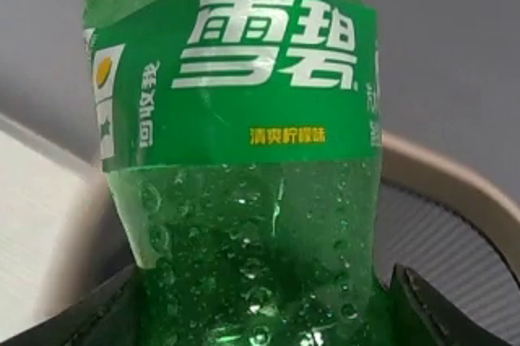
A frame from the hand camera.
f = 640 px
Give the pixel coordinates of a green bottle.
(242,216)
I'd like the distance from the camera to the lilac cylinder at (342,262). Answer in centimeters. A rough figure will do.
Lilac cylinder not visible.
